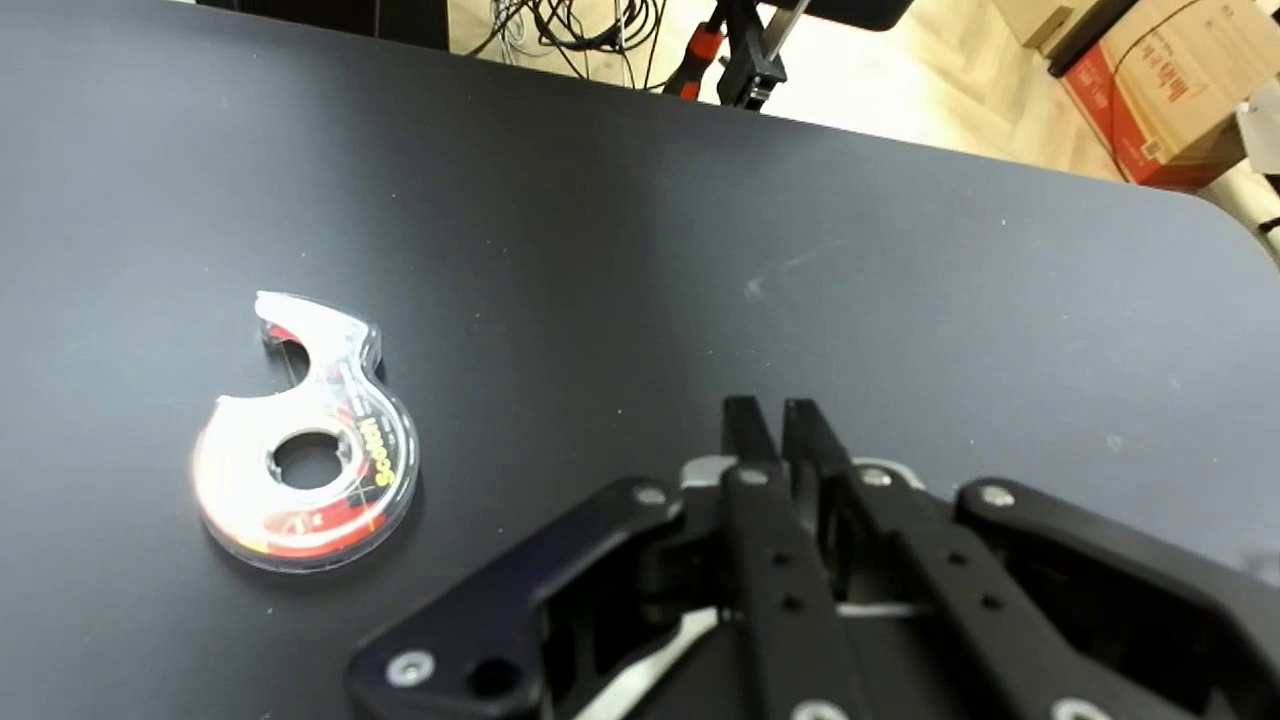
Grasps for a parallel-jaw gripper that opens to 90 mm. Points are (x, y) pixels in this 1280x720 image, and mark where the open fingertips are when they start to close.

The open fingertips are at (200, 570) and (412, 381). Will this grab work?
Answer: Yes

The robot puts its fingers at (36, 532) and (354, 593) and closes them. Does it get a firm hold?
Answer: No

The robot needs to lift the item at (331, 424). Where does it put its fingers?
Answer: [[183, 414], [454, 463]]

